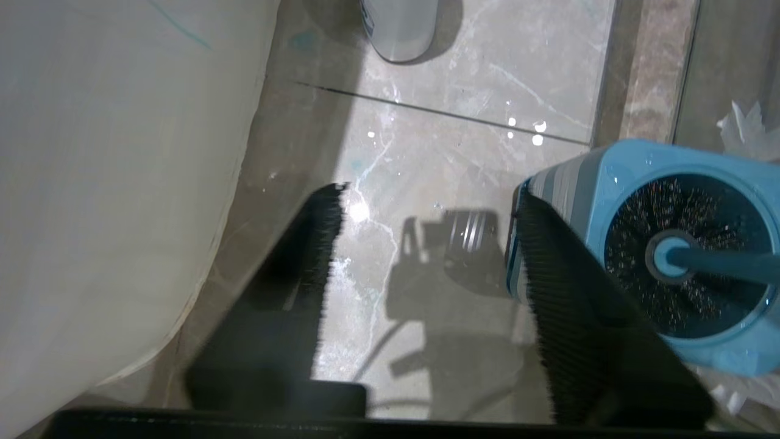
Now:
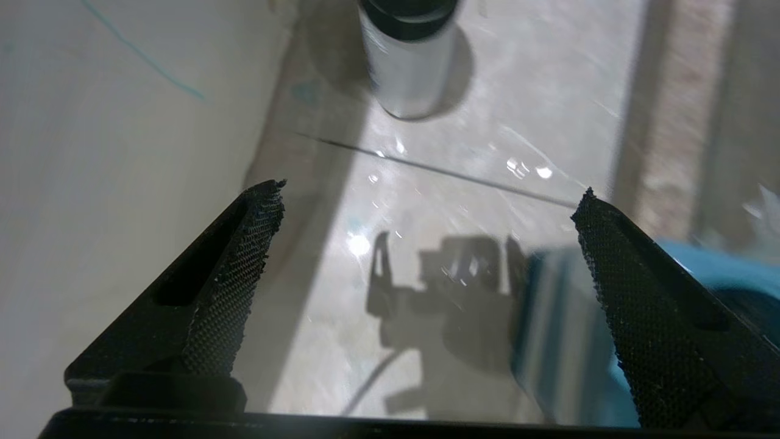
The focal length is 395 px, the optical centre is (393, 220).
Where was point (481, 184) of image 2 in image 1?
[473, 121]
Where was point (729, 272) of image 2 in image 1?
[687, 161]
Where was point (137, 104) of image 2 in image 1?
[153, 51]
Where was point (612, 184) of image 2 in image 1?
[597, 114]
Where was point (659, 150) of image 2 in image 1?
[639, 78]
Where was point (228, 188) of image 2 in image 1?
[237, 137]
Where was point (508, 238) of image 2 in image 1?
[500, 172]
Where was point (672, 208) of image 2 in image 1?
[648, 130]
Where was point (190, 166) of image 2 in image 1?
[202, 114]
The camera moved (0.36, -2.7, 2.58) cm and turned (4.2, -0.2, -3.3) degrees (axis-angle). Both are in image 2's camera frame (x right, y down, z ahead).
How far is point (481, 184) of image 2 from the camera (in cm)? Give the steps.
Match in image 1: (473, 121)
Lens distortion: small
Corrected for the turn = (473, 121) rotated by (-4.2, 0.2, 3.3) degrees = (478, 156)
Parallax in y = 156 − 184 = -28 px
Pixels from centre = 156 − 220 = -64 px
Depth = (focal length × move down − pixels from centre × move ahead) / parallax = (395 × (-2.7) − (-64) × 2.58) / (-28) = (-1066.5 − (-165.12)) / (-28) = -901.38 / (-28) = 32.2 cm
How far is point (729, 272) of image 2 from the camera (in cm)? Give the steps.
Match in image 1: (687, 161)
Lens distortion: small
Corrected for the turn = (687, 161) rotated by (-4.2, 0.2, 3.3) degrees = (689, 207)
Parallax in y = 207 − 272 = -65 px
Pixels from centre = 207 − 220 = -13 px
Depth = (focal length × move down − pixels from centre × move ahead) / parallax = (395 × (-2.7) − (-13) × 2.58) / (-65) = (-1066.5 − (-33.54)) / (-65) = -1032.96 / (-65) = 15.9 cm
